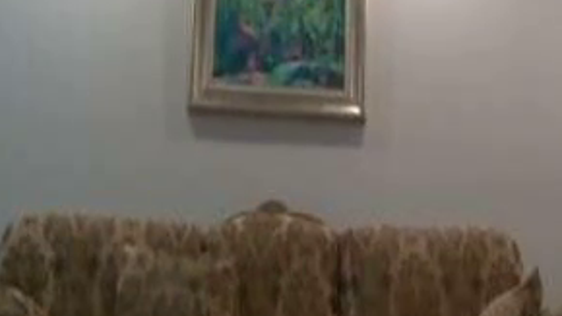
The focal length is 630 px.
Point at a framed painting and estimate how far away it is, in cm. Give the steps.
Location: (280, 2)
Endpoints: (193, 20), (363, 30)
Apparent size = √((363 - 193)² + (30 - 20)²) = 170 px
Actual size ≈ 77.8 cm
Depth = focal length × actual size / apparent size = 630 × 77.8 / 170 = 288.3 cm
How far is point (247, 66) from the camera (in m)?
2.860
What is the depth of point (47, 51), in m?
2.714
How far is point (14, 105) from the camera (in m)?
2.652
